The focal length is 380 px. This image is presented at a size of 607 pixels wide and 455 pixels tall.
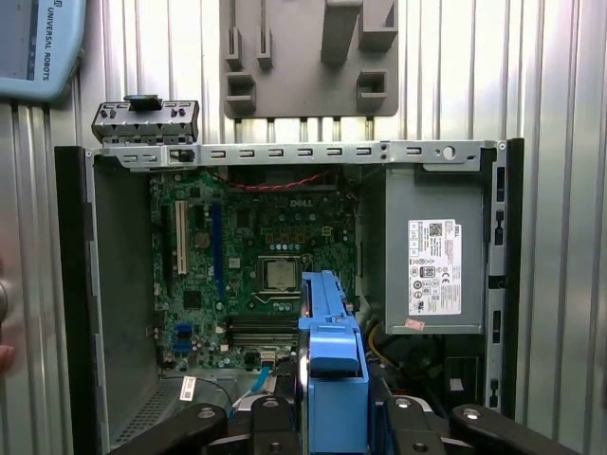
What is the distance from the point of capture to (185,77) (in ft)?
1.483

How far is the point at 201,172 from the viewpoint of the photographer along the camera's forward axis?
44.4cm

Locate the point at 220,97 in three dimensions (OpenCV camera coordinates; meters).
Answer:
(-0.100, -0.163, 0.452)

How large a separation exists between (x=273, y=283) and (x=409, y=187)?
214mm

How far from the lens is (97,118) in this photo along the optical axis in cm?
32.8

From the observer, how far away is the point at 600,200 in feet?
1.466

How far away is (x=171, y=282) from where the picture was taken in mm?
453

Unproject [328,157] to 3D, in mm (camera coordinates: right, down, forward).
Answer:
(19, -56, 283)

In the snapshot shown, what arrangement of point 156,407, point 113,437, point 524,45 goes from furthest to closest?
point 524,45
point 156,407
point 113,437

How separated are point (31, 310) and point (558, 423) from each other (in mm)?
691

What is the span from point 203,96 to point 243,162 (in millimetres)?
216

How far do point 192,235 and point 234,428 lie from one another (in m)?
0.363

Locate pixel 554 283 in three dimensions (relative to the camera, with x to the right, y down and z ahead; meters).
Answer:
(0.309, 0.064, 0.457)

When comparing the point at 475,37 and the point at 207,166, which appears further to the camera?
the point at 475,37

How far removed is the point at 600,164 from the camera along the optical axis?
0.444m

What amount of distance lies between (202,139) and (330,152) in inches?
9.10

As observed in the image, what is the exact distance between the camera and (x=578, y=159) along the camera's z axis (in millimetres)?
445

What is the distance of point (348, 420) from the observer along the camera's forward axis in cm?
12.9

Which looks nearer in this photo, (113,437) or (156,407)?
(113,437)

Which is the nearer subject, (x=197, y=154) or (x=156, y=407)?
(x=197, y=154)

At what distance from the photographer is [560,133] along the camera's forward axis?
17.44 inches

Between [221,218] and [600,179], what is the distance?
457mm

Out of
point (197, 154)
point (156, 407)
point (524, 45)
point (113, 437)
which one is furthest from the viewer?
point (524, 45)
